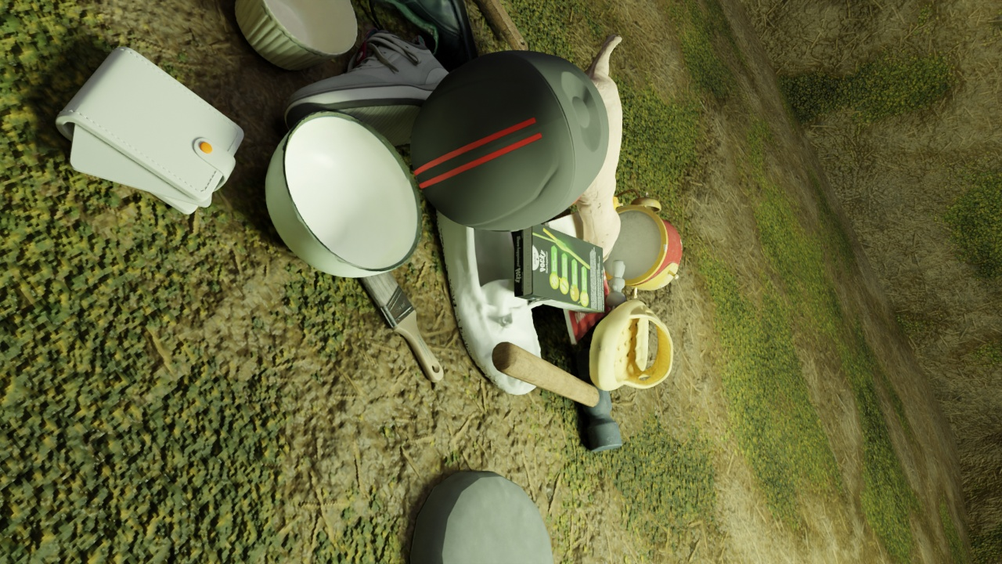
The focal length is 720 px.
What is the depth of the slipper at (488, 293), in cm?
81.1
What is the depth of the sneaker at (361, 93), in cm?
75.1
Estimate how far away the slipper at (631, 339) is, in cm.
91.6
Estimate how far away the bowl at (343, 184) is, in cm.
65.4
